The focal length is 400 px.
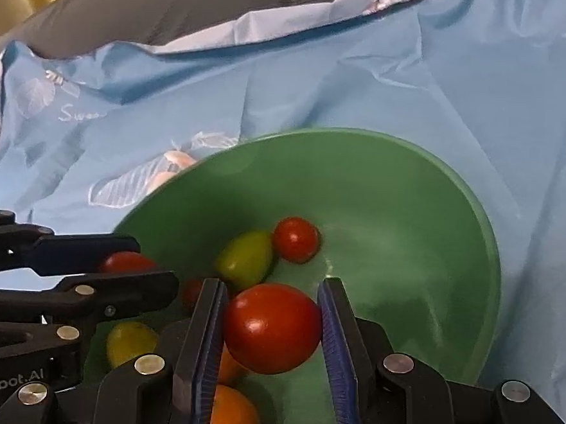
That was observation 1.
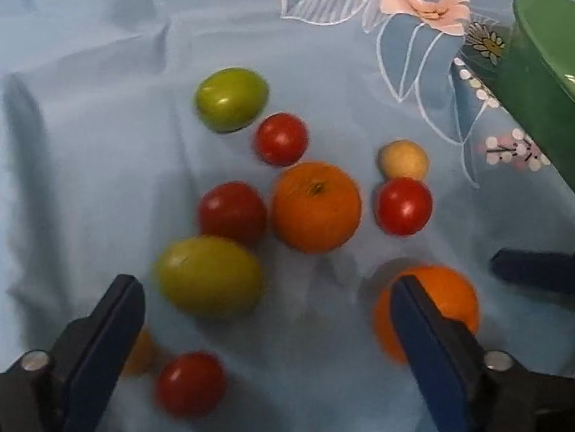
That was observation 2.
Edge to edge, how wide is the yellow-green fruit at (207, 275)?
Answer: approximately 4.4 centimeters
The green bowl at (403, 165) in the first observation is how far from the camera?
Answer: approximately 20.0 centimeters
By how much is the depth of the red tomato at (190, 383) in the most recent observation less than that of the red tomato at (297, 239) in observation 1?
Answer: 11.9 centimeters
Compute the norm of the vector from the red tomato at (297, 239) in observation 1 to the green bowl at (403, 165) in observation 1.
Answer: approximately 8.4 centimeters
